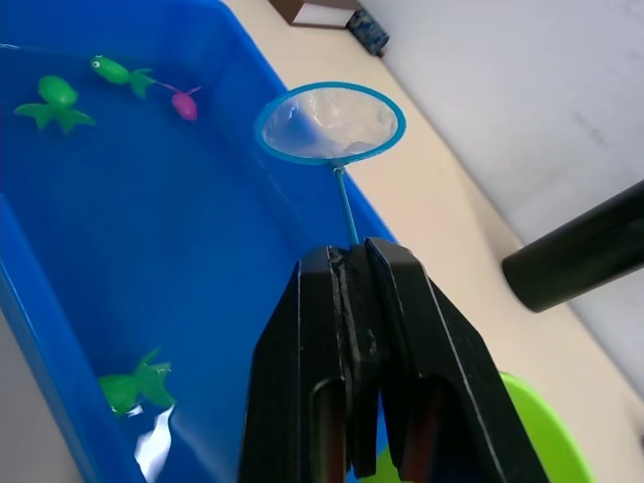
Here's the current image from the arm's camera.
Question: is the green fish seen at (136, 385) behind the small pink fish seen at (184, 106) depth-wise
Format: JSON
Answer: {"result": false}

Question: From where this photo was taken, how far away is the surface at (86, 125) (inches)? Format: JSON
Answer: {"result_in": 9.0}

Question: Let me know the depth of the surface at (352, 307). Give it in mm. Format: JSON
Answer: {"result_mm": 68}

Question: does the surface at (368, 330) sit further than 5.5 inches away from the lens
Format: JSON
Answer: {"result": false}

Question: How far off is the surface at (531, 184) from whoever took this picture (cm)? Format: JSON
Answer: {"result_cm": 59.8}

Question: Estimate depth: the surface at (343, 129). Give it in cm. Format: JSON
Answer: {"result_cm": 20.0}

